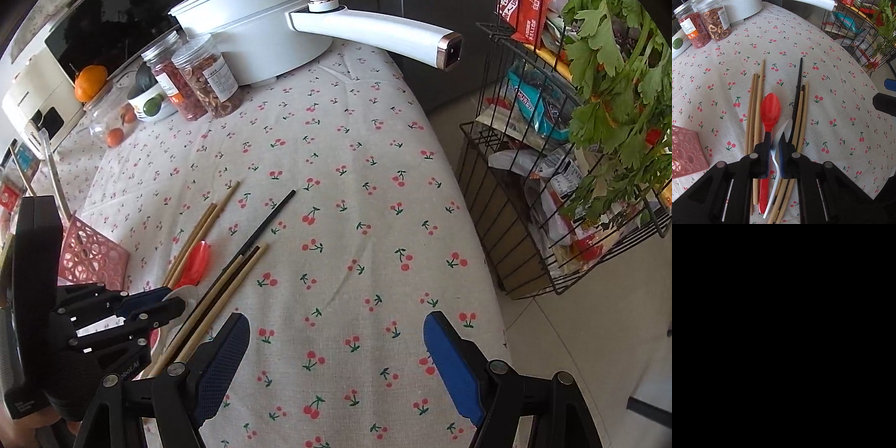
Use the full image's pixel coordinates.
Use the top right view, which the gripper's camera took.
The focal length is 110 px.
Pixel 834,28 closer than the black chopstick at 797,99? no
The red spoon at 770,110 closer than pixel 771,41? yes
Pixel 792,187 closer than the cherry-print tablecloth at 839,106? yes
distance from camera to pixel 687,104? It's roughly 0.14 m from the lens.
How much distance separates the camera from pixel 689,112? That's 0.13 m.
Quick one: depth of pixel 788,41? Around 0.19 m.
